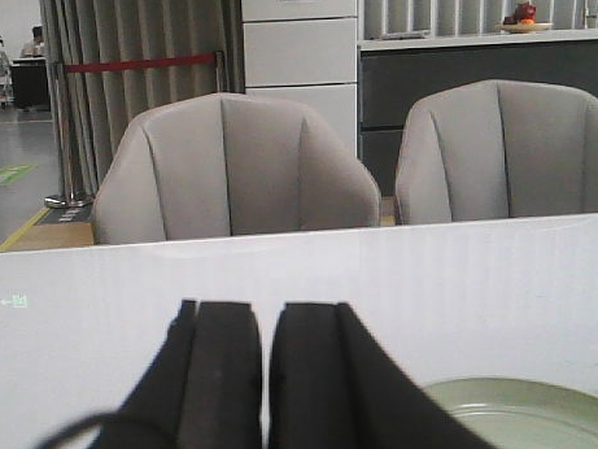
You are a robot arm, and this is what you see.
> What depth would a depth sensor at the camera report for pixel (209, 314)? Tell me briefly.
Roughly 4.2 inches.
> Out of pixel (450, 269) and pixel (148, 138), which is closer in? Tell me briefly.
I'd say pixel (450, 269).
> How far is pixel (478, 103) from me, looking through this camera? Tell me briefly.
Approximately 48.1 inches.
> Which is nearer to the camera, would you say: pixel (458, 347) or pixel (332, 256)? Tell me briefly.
Should be pixel (458, 347).
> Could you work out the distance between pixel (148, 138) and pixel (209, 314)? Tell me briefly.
About 40.5 inches.
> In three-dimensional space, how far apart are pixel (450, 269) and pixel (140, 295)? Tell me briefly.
Roughly 13.9 inches in a straight line.
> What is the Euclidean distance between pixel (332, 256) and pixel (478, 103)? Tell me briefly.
Close to 22.9 inches.
